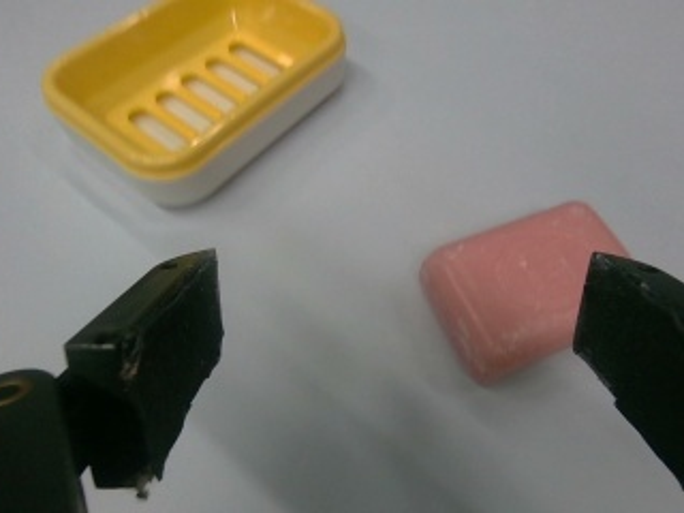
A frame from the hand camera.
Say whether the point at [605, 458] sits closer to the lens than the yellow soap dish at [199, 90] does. Yes.
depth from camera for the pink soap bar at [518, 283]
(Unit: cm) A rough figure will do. Around 17cm.
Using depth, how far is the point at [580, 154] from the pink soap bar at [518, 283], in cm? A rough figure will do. Around 11cm.
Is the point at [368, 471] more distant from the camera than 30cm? No.
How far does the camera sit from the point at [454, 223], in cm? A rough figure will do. Around 22cm.
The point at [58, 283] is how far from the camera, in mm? Around 200mm.
